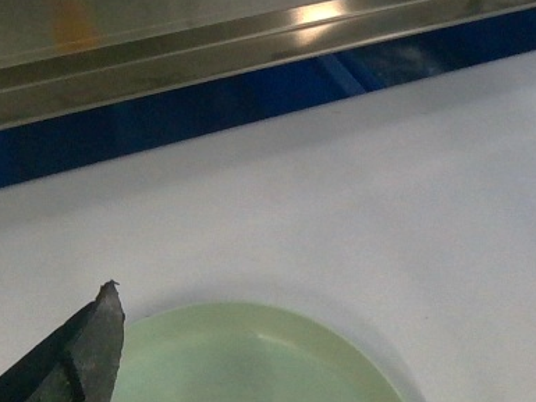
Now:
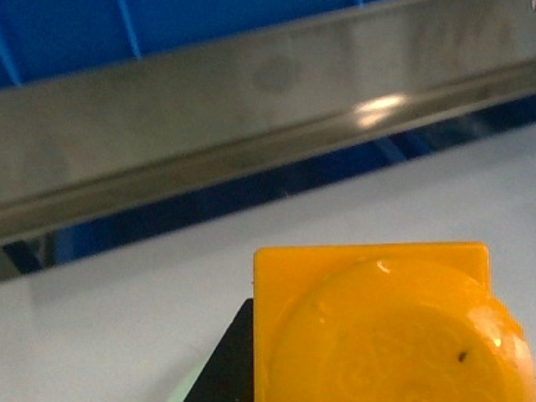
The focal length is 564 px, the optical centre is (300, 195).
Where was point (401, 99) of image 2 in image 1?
[372, 0]
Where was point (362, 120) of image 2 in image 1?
[318, 27]
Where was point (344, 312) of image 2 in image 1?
moved
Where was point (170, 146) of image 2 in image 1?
[39, 45]
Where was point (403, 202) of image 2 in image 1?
[362, 143]
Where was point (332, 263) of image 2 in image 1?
moved
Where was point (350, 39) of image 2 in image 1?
out of view
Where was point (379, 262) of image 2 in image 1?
moved
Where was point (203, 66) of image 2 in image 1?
out of view
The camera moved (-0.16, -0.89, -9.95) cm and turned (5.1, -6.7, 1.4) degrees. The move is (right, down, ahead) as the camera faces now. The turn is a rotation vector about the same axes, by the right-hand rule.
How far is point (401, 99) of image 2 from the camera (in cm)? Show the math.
Match in image 1: (372, 0)
Lens distortion: small
Corrected for the turn = (372, 0) rotated by (-5.1, 6.7, -1.4) degrees = (433, 49)
Shift in y = 49 − 99 = -50 px
Pixels from centre = 49 − 195 = -146 px
Depth = (focal length × move down − pixels from centre × move ahead) ÷ shift = (564 × (-0.89) − (-146) × (-9.95)) ÷ (-50) = (-501.96 − 1452.7) ÷ (-50) = -1954.66 ÷ (-50) = 39.1 cm
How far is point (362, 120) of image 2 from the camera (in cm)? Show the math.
Match in image 1: (318, 27)
Lens distortion: small
Corrected for the turn = (318, 27) rotated by (-5.1, 6.7, -1.4) degrees = (380, 78)
Shift in y = 78 − 120 = -42 px
Pixels from centre = 78 − 195 = -117 px
Depth = (focal length × move down − pixels from centre × move ahead) ÷ shift = (564 × (-0.89) − (-117) × (-9.95)) ÷ (-42) = (-501.96 − 1164.15) ÷ (-42) = -1666.11 ÷ (-42) = 39.7 cm
